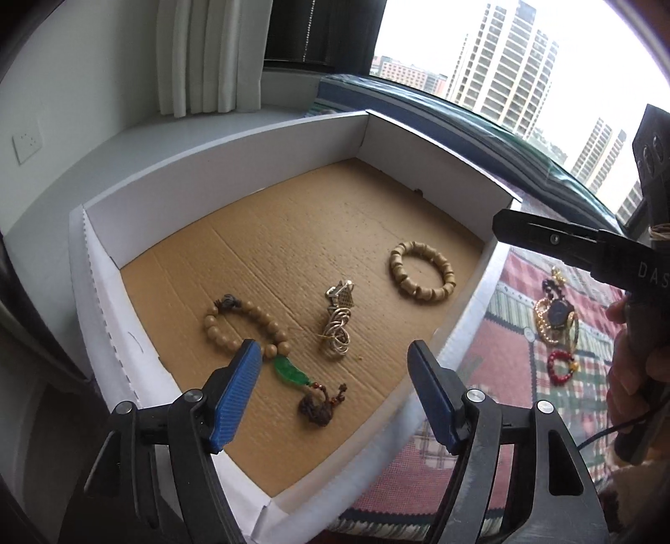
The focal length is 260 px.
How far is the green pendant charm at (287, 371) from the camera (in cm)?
21.6
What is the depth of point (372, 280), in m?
0.283
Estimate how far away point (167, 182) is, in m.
0.223
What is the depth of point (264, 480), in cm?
14.7
